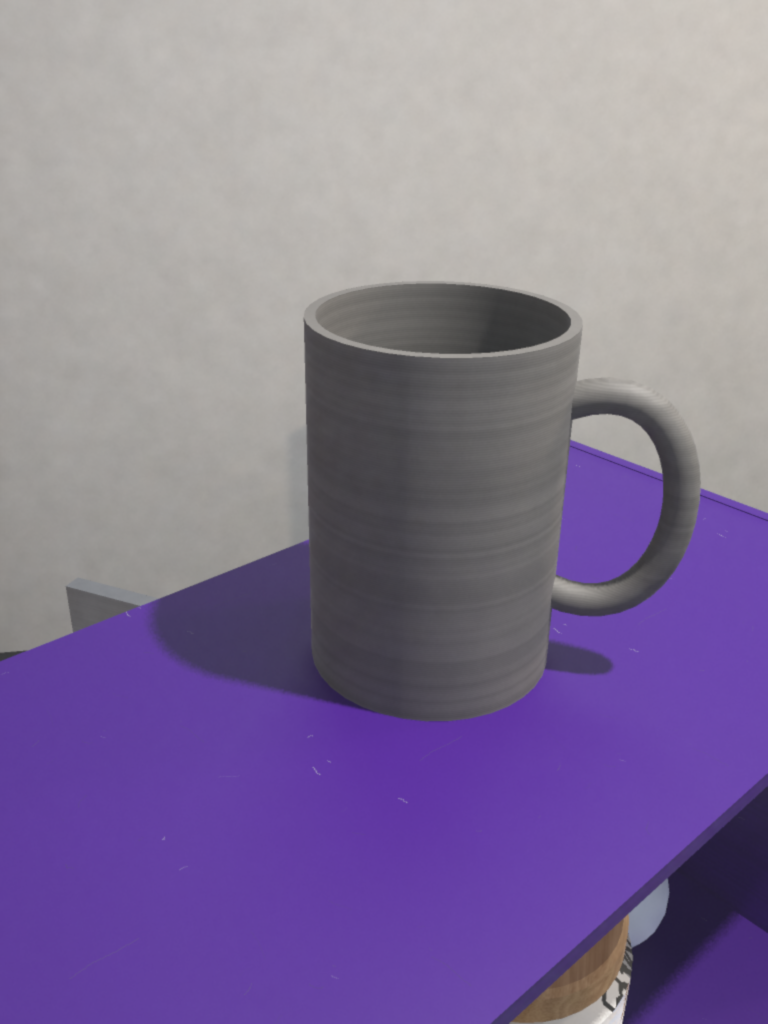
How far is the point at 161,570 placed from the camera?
254.5cm

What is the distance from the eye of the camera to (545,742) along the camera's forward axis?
0.886 ft

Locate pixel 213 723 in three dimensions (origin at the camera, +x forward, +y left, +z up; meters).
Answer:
(0.275, 0.048, -0.060)

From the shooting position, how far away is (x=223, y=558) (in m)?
2.56

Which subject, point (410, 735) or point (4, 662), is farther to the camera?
point (4, 662)

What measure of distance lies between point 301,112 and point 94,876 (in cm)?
210.3

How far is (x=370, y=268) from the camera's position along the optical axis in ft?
7.47

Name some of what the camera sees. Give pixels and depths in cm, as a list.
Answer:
- mug [458, 491]: 24.5 cm

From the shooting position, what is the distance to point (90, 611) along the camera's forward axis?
1.04m

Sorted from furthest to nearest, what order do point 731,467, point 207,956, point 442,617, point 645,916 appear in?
point 731,467 → point 645,916 → point 442,617 → point 207,956

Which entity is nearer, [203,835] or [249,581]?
[203,835]

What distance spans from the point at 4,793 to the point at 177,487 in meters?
2.24

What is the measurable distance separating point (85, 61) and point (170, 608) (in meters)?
1.99

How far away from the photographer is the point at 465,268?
2.32 metres

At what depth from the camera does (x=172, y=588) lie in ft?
8.45

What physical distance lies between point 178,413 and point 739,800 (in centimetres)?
221.1

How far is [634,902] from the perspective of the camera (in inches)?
8.89

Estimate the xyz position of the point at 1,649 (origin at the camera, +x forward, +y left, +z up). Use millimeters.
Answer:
(2572, 1010, -363)
